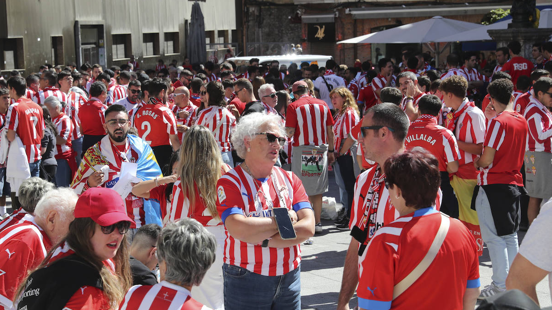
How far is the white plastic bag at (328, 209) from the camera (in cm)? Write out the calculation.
Edge pixels: (329, 196), (329, 220)
True size ≈ 34.3 cm
Apparent size = 220 − 196 = 24 px
Focal length ≈ 660 px
Distance = focal length × true size / apparent size = 660 × 34.3 / 24 = 943.2 cm
